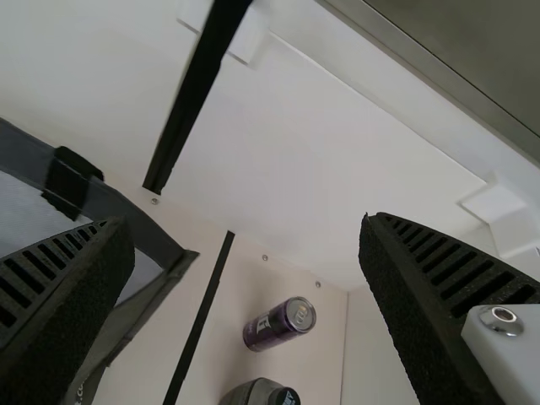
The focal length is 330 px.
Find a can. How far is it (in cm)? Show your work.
Position in the image: (293, 318)
Opposite edges: (271, 309), (286, 340)
Apparent size = sqrt((286 - 271)^2 + (340 - 309)^2) = 34 px
Physical size: about 5.3 cm
Distance from the camera = focal length * physical size / apparent size = 330 * 5.3 / 34 = 51.4 cm
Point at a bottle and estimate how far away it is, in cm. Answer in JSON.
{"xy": [261, 391], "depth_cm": 44.2}
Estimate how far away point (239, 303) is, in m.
0.632
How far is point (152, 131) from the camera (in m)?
0.551
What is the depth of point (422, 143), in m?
0.463
